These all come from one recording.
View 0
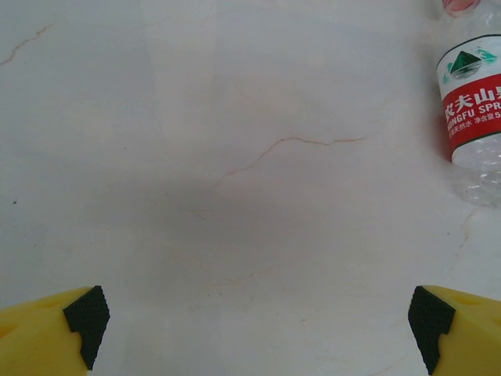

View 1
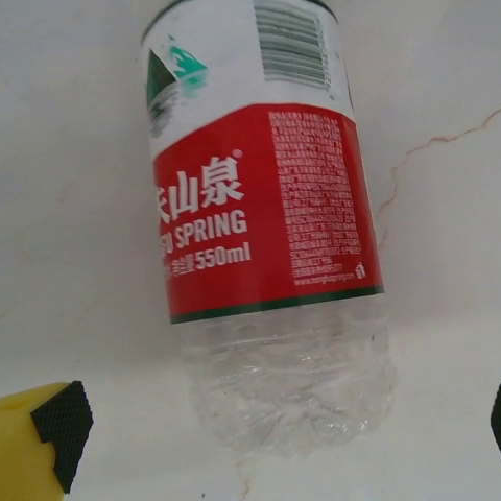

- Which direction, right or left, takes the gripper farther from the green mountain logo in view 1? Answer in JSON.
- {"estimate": "right"}
